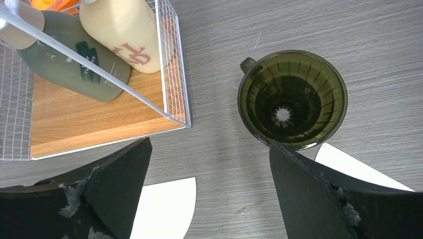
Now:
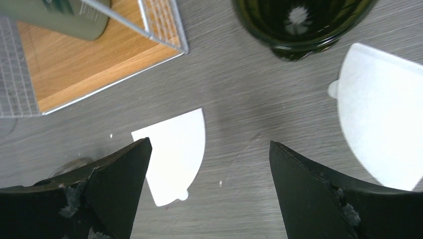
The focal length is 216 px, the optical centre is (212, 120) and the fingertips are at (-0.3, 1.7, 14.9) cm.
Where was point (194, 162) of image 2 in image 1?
[181, 227]
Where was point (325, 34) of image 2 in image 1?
[304, 140]
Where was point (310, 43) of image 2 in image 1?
[293, 146]
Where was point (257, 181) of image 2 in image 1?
out of view
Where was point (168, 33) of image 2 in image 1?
[175, 109]
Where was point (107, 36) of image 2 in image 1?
[120, 101]
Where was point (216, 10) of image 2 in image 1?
[219, 97]
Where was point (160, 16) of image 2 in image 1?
[171, 94]
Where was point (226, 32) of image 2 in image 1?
[225, 116]
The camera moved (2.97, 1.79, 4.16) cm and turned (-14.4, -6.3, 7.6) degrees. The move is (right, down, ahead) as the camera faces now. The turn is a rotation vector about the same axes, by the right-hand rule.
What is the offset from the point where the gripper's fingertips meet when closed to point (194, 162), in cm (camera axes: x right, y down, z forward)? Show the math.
Same point in image 1: (181, 227)
Lens distortion: small
Without the rotation = (181, 227) rotated by (14.4, 6.3, -7.6) degrees = (216, 167)
Disparity in x = 216 - 194 = 22 px
Pixels from centre = 216 - 212 = 4 px
Depth = (focal length · move right - pixels from centre · move ahead) / disparity = (216 · 2.97 - 4 · 4.16) / 22 = (641.52 - 16.64) / 22 = 624.88 / 22 = 28.4 cm
Right of the camera = (x - centre x) · depth / focal length = (194 - 212) · 28.4 / 216 = -2.4 cm
Down from the camera = (y - centre y) · depth / focal length = (162 - 120) · 28.4 / 216 = 5.5 cm
From the fingertips = (right, down, depth) - fingertips = (-2.4, 5.5, 28.4) - (-0.3, 1.7, 14.9) = (-2.1, 3.8, 13.5) cm
Between the fingers? no
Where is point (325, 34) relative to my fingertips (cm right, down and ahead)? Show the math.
Same point in image 1: (304, 140)
Lens distortion: small
Without the rotation = (304, 140) rotated by (14.4, 6.3, -7.6) degrees = (334, 70)
Disparity in y = 70 - 34 = 36 px
Pixels from centre = 70 - 120 = -50 px
Depth = (focal length · move down - pixels from centre · move ahead) / disparity = (216 · 1.79 - (-50) · 4.16) / 36 = (386.64 - (-208)) / 36 = 594.64 / 36 = 16.5 cm
Right of the camera = (x - centre x) · depth / focal length = (325 - 212) · 16.5 / 216 = 8.6 cm
Down from the camera = (y - centre y) · depth / focal length = (34 - 120) · 16.5 / 216 = -6.6 cm
From the fingertips = (right, down, depth) - fingertips = (8.6, -6.6, 16.5) - (-0.3, 1.7, 14.9) = (8.9, -8.3, 1.6) cm
Between the fingers? no
